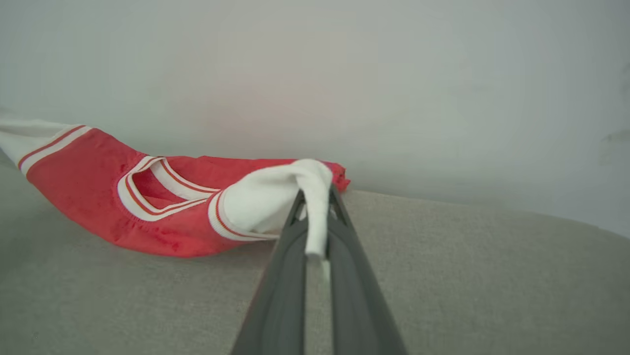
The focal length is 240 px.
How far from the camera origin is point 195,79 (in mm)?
381

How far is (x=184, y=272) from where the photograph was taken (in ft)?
0.765

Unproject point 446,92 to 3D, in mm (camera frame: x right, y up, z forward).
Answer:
(185, 115, 332)

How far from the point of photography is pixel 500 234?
263 millimetres

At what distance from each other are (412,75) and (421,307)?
0.281m

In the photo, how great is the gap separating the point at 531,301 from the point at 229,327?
26.8 cm

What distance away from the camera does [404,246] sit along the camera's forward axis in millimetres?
250

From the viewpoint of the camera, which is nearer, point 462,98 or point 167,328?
point 167,328

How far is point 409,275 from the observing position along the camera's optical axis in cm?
22.6

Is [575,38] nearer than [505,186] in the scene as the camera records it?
Yes

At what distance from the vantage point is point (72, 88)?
1.428 feet

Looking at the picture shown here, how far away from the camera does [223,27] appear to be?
32.0cm

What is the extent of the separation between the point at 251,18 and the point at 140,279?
328 millimetres

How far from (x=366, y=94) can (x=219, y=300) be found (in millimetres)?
317

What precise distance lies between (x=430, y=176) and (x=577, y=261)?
0.233m

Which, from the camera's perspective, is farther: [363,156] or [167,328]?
[363,156]

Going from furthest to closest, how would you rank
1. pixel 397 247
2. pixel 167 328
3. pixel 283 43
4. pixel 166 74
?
pixel 166 74 → pixel 283 43 → pixel 397 247 → pixel 167 328

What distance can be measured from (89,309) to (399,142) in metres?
0.439

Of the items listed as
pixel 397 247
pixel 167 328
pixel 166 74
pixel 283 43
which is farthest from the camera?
pixel 166 74

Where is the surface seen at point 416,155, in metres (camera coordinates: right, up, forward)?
(0.177, 0.034, 0.414)

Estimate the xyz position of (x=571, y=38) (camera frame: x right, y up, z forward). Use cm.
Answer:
(30.2, 16.0, 26.0)

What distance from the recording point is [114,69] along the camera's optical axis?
39.2 centimetres

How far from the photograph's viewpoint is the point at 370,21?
0.289 meters
